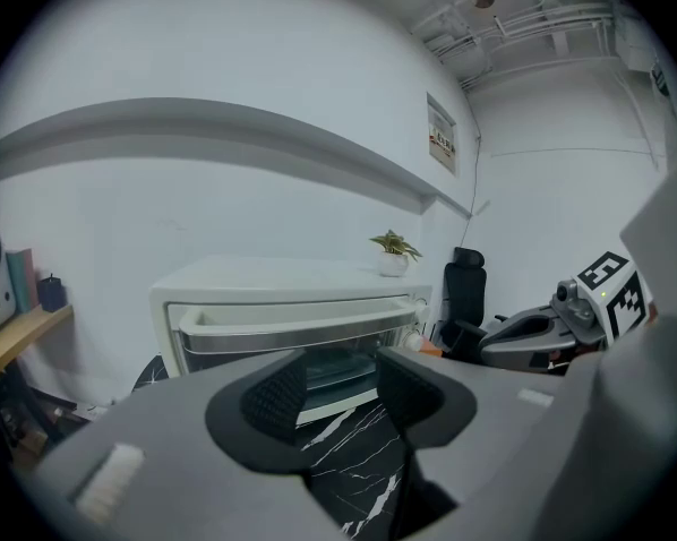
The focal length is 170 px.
(1) Compared with pixel (460,299), is pixel (324,284) closer to the camera?
Solution: Yes
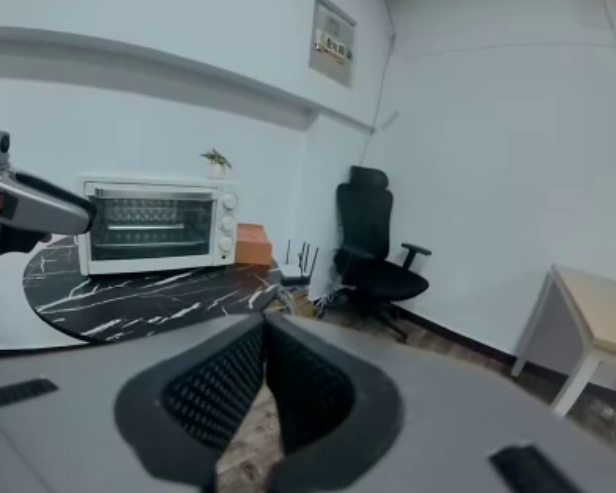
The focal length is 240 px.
(2) Compared with pixel (153,276), is pixel (235,60) closer to the camera?
Solution: No
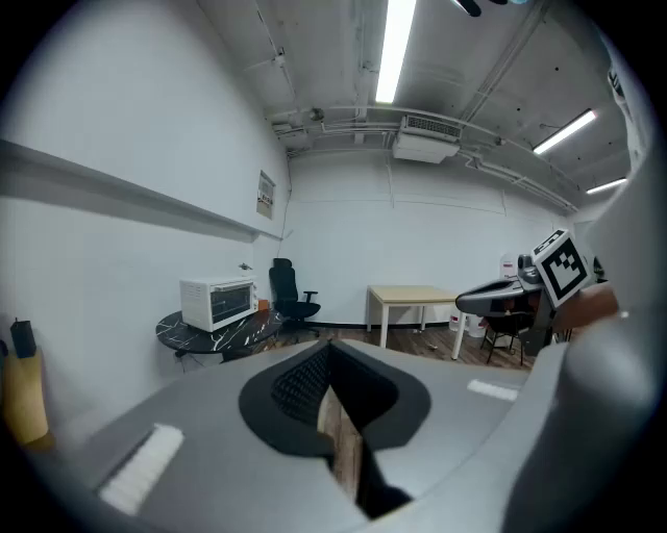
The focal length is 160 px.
(3) Compared with pixel (250,304), is pixel (248,156) closer to the camera?
Solution: No
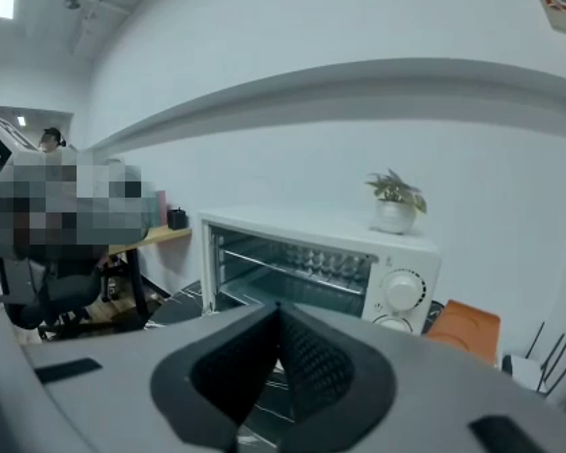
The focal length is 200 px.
(4) Compared with pixel (151,110), is pixel (437,297) closer to the camera?
Solution: Yes
